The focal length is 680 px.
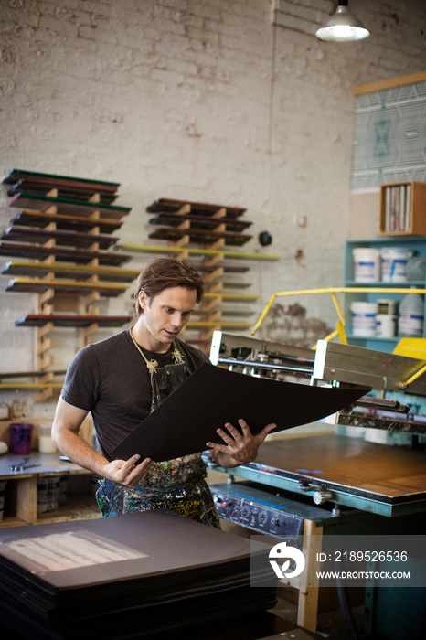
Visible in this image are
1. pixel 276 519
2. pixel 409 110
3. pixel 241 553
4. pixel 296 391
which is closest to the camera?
pixel 241 553

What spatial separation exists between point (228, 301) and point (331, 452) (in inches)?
85.1

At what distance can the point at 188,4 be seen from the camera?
4523 mm

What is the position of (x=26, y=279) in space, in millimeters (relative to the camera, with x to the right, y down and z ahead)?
(-1034, -225, 3752)

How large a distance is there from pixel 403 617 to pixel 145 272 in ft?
6.38

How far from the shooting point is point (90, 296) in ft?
13.3

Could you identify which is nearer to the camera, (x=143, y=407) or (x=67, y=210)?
(x=143, y=407)

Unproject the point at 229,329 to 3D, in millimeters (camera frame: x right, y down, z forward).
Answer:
(121, 69, 4852)

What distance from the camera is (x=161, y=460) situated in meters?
1.59

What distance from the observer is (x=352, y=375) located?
2271 millimetres

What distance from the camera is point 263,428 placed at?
167 cm

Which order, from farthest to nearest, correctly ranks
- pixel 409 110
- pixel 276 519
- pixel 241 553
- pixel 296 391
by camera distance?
1. pixel 409 110
2. pixel 276 519
3. pixel 296 391
4. pixel 241 553

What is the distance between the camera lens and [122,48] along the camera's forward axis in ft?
14.0

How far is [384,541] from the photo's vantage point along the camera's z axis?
2617mm

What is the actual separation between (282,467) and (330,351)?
52cm

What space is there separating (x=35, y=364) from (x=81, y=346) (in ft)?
1.01

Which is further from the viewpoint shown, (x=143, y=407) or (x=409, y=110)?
(x=409, y=110)

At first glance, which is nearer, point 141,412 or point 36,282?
point 141,412

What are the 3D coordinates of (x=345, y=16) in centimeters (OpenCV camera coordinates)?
(71, -163, 366)

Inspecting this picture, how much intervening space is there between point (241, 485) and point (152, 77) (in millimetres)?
2803

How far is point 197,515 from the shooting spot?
194 cm

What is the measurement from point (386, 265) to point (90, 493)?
2.68m

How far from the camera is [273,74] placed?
500 cm
